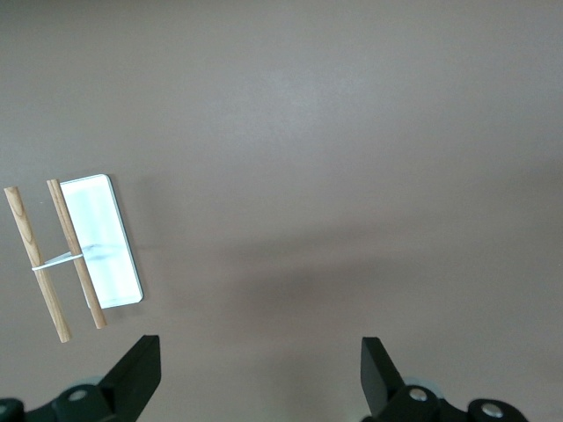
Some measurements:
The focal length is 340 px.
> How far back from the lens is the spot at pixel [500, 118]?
Estimated at 54.4 centimeters.
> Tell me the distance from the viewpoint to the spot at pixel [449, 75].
Roughly 53.7 centimeters.
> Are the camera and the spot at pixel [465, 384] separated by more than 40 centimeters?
yes
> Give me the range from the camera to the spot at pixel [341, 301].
Around 61.5 centimeters.
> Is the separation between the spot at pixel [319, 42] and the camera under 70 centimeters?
yes
